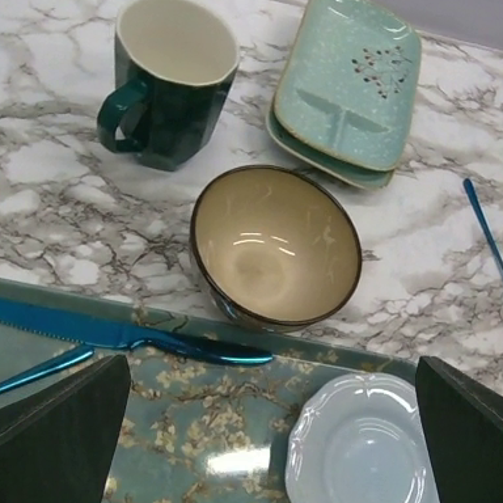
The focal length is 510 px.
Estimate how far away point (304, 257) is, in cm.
41.7
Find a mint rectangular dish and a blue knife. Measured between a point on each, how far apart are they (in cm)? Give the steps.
Mint rectangular dish: at (346, 91), depth: about 51.8 cm
Blue knife: at (55, 322), depth: about 34.6 cm
Gap in the image plane: about 31.4 cm
Depth gap = 51.8 - 34.6 = 17.2 cm
Distance = sqrt(gap in the image plane^2 + depth gap^2) = sqrt(31.4^2 + 17.2^2) = 35.8 cm
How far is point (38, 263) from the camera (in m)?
0.368
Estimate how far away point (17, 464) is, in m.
0.092
